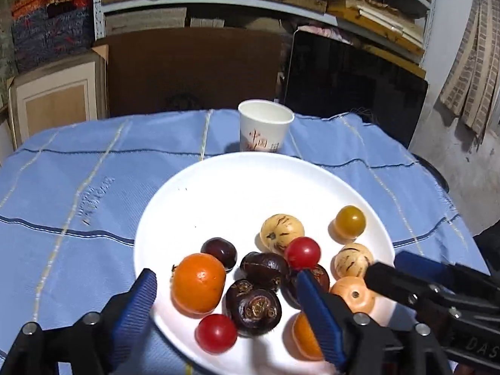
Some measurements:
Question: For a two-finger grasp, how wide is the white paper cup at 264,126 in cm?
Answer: 6.2 centimeters

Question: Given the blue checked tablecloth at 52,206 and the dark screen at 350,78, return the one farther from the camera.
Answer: the dark screen

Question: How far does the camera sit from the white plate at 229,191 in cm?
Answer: 26.9 centimeters

